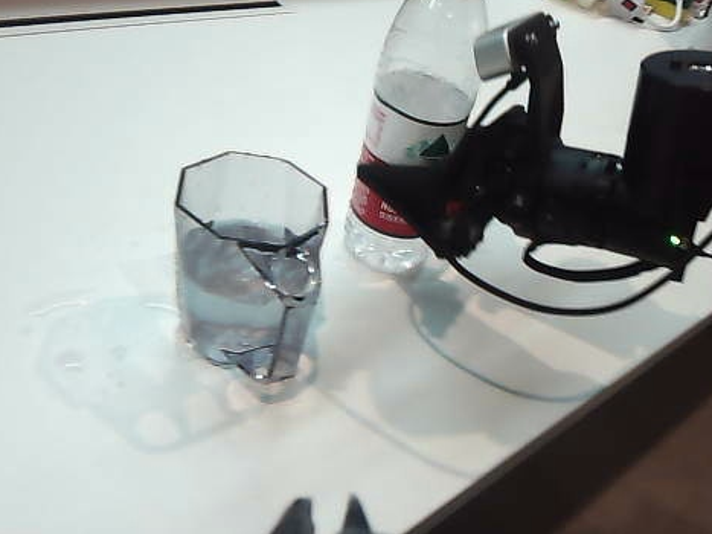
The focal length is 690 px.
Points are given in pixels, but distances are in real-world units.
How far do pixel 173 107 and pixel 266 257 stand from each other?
0.314 meters

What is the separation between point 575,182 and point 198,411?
0.797 feet

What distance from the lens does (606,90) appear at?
0.826m

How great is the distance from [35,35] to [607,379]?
1.858 ft

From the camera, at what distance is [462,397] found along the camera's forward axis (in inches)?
16.71

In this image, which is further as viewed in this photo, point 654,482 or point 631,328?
point 654,482

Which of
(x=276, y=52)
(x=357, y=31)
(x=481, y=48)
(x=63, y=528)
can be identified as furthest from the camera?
(x=357, y=31)

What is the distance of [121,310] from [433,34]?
9.54 inches

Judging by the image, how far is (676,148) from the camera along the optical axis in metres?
0.344

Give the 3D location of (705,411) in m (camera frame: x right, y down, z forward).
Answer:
(0.733, 0.303, 1.429)

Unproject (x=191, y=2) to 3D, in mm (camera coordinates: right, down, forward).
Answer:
(-178, -287, 757)

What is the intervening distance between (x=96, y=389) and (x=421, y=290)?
8.63 inches

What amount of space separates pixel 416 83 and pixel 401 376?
17.6cm

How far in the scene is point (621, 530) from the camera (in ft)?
3.872

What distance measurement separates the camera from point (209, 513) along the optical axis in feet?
1.120

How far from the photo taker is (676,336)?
509 mm

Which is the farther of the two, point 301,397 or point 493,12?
point 493,12

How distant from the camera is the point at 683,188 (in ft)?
1.166

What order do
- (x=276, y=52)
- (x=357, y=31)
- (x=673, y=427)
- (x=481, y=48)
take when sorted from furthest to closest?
(x=673, y=427) > (x=357, y=31) > (x=276, y=52) > (x=481, y=48)

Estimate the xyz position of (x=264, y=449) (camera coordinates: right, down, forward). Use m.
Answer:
(-0.048, 0.096, 0.372)

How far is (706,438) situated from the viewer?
1.375 m

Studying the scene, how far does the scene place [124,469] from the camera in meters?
0.349

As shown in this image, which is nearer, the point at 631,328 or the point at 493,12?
the point at 631,328
